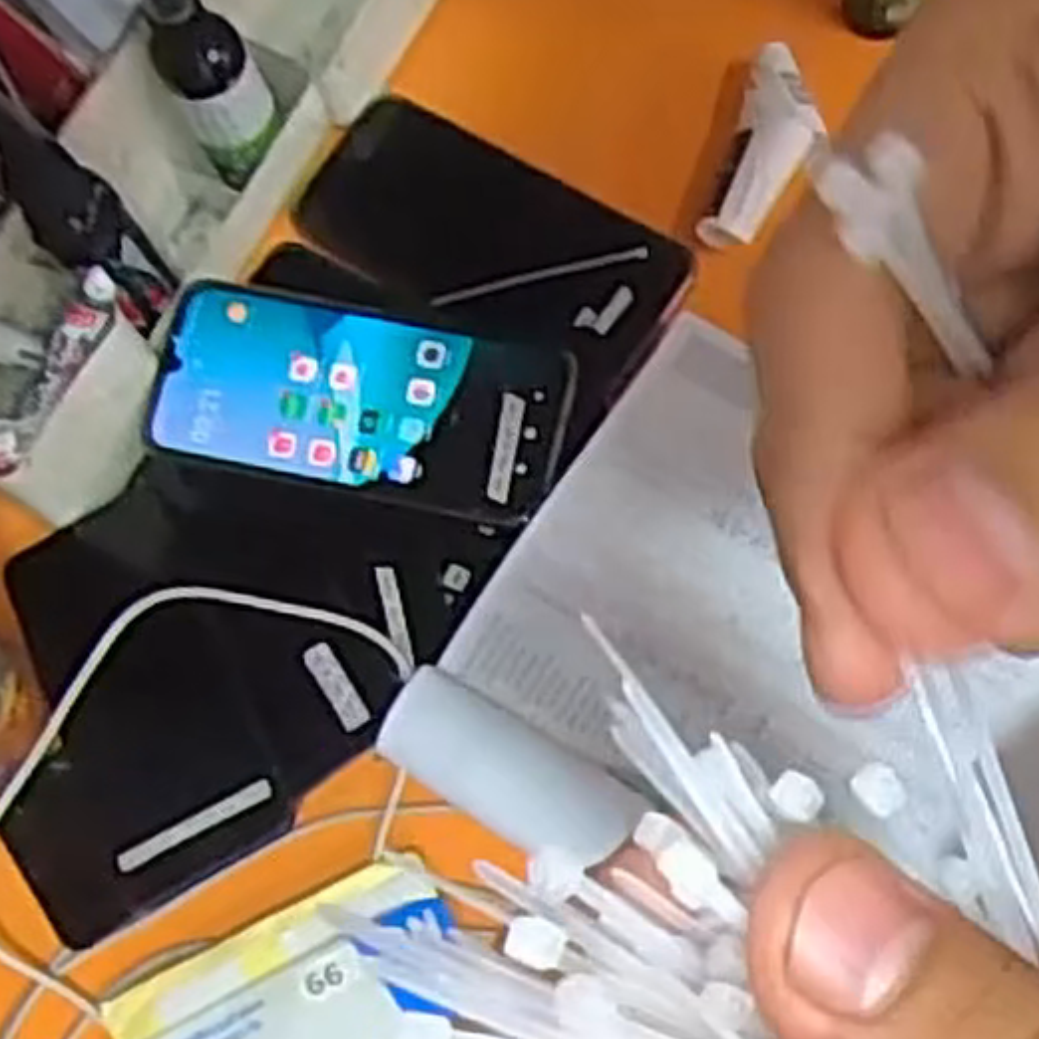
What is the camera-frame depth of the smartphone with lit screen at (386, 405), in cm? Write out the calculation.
Edge pixels: (158, 359), (563, 446)
True span across the view ≈ 17.2 cm
Apparent span = √((563 − 158)² + (446 − 359)²) = 414 px
Focal length ≈ 1490 px
Distance from the camera = focal length × true span / apparent span = 1490 × 17.2 / 414 = 61.9 cm
